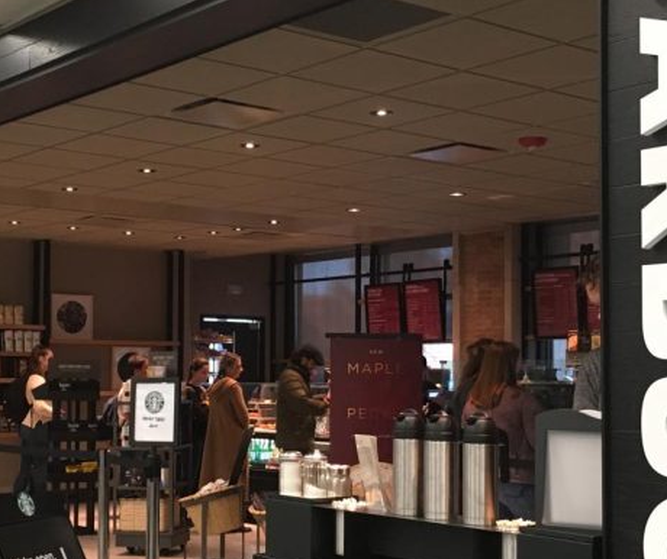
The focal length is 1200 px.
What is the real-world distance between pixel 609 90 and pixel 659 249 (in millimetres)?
366

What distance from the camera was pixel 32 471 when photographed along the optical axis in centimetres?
841

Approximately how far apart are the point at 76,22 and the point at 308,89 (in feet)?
5.79

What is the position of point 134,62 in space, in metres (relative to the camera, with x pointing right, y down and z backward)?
(-0.79, -0.86, -4.74)

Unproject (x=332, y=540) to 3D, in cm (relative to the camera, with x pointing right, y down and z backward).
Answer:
(0, 77, -353)

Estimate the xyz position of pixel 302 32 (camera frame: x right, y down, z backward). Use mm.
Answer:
(-139, -1079, -5311)

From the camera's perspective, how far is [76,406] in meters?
10.9

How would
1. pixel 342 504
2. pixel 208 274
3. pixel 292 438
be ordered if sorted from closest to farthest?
pixel 342 504, pixel 292 438, pixel 208 274

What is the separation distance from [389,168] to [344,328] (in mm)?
6280

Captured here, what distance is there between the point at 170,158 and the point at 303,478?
15.6 feet

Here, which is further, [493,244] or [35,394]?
[493,244]

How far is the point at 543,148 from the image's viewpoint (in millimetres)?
7886

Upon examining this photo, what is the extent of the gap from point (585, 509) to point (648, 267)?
684 millimetres

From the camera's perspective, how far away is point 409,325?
1340cm

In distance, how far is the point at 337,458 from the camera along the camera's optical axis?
29.1ft

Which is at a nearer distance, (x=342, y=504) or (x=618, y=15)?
(x=618, y=15)

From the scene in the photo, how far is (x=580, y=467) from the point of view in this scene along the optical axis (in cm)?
287

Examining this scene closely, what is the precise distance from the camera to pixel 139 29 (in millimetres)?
4377

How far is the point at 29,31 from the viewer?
16.5ft

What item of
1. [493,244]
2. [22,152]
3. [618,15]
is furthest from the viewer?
[493,244]

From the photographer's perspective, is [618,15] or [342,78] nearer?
[618,15]

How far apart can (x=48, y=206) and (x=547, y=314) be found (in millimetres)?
4784

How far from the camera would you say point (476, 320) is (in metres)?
12.3
